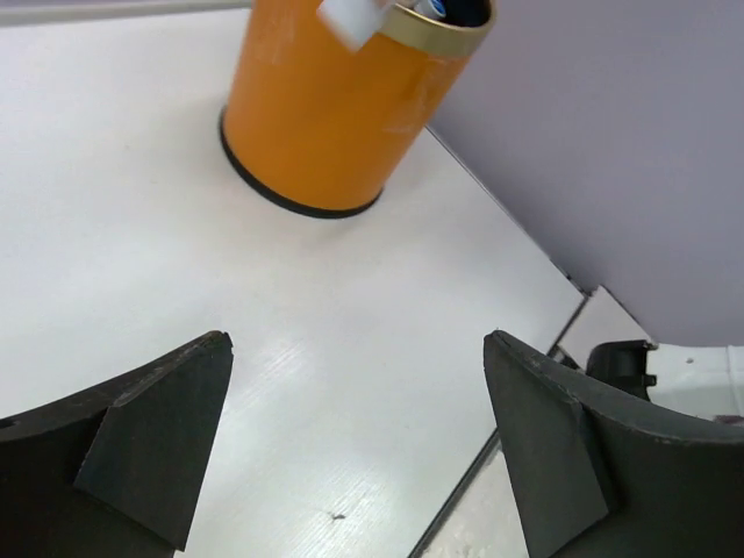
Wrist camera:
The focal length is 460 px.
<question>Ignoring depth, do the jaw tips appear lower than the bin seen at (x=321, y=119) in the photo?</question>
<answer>Yes.</answer>
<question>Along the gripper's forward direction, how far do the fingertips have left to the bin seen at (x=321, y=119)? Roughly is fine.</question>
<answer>13 inches.</answer>
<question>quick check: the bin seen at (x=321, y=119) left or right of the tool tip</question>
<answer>Left.</answer>
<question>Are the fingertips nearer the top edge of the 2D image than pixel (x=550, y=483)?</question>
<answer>Yes.</answer>
